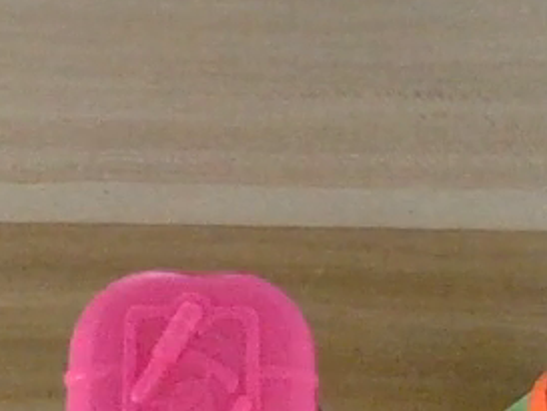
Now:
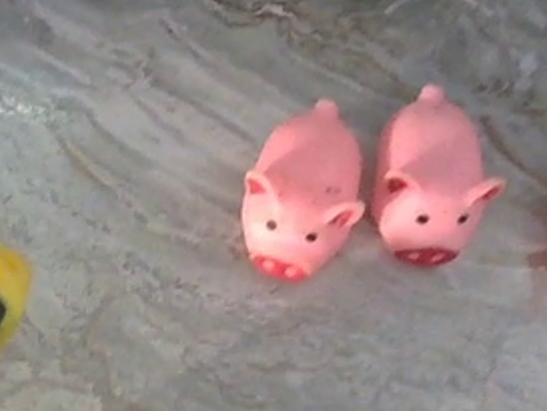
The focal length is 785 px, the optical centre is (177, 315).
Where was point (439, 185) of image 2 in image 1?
out of view
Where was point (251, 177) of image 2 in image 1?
out of view
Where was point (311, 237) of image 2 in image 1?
out of view
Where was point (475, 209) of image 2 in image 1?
out of view
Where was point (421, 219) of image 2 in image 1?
out of view
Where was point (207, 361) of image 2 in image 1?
out of view
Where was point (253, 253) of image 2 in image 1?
out of view
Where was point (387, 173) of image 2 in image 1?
out of view
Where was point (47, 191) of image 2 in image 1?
out of view
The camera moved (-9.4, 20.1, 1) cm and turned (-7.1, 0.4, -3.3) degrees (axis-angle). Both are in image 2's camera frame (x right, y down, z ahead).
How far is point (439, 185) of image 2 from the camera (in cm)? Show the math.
Same point in image 1: out of view, so can't triangulate
Estimated depth: about 21.4 cm
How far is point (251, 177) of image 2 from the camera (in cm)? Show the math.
Same point in image 1: out of view, so can't triangulate
Estimated depth: about 21.0 cm
